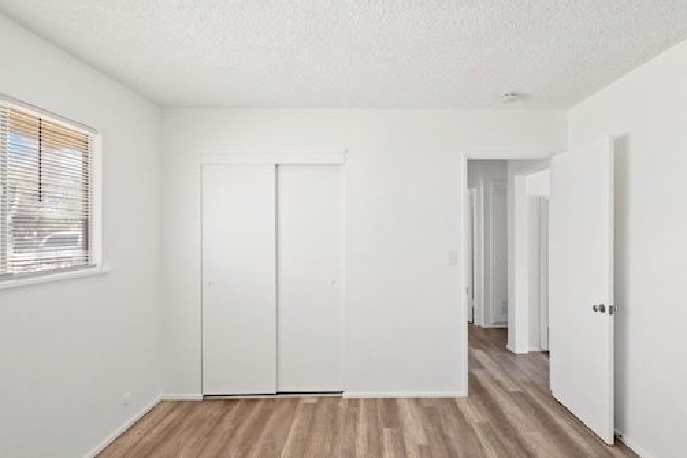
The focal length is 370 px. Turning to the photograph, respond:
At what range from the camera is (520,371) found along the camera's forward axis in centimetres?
352

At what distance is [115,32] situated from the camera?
1.93m

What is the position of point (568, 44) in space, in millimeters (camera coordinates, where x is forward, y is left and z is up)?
(1878, -1206, 989)

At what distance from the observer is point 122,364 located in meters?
2.66

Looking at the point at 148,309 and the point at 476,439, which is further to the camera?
the point at 148,309

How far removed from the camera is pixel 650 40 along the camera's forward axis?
1807 millimetres

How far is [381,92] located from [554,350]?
2455 mm

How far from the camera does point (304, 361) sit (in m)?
3.18

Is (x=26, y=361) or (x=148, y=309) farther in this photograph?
(x=148, y=309)

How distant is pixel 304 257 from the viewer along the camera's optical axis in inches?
125

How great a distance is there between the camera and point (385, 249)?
121 inches

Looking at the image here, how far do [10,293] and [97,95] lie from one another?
4.20 ft

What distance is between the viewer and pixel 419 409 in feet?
9.27

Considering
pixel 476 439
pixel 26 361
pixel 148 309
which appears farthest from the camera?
pixel 148 309

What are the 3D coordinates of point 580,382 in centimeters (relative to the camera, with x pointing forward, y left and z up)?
(251, -169, -108)

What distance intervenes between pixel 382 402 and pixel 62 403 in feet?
6.80

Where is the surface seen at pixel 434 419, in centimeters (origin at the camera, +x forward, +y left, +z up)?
(267, -67, -138)

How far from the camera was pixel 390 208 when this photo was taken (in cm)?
306

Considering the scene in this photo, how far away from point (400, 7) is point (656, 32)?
4.32 ft

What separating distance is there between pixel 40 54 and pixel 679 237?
3.48 m

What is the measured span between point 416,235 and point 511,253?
1790 millimetres

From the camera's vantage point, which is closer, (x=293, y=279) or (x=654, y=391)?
(x=654, y=391)

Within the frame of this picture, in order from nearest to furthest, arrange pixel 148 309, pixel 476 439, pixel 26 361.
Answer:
1. pixel 26 361
2. pixel 476 439
3. pixel 148 309
